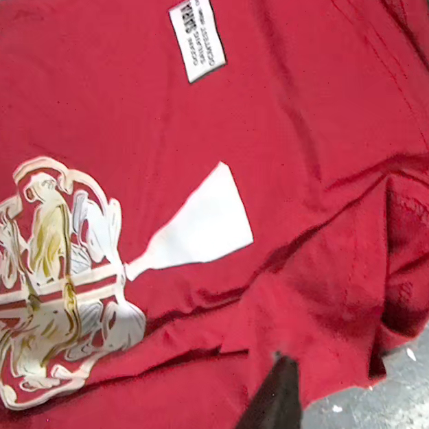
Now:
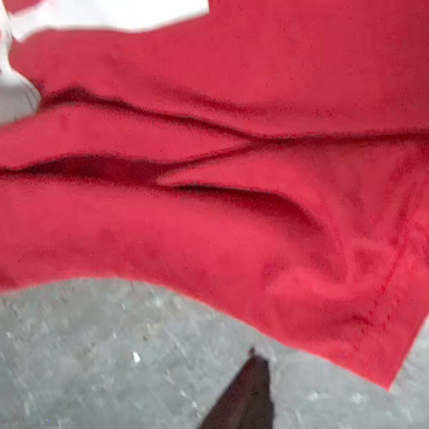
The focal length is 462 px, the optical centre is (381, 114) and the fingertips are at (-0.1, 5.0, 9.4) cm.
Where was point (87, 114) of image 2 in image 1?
[180, 326]
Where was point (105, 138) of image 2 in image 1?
[192, 338]
